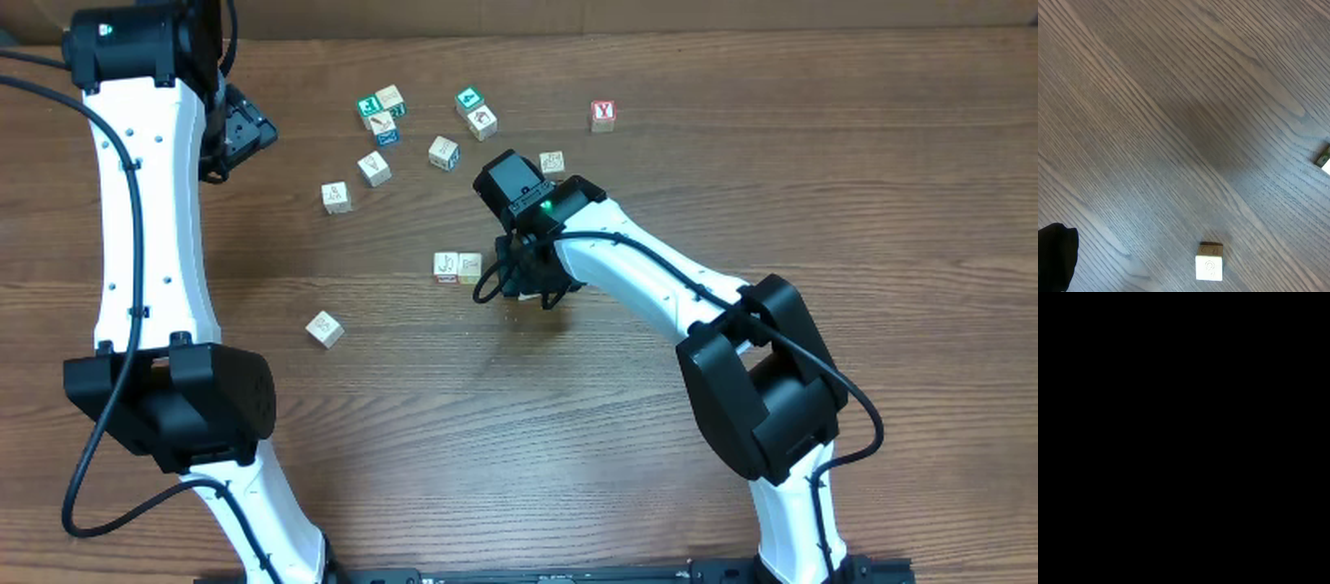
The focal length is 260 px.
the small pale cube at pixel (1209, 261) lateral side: Right
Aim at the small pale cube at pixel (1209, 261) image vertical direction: Down
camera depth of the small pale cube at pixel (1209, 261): 11.9 in
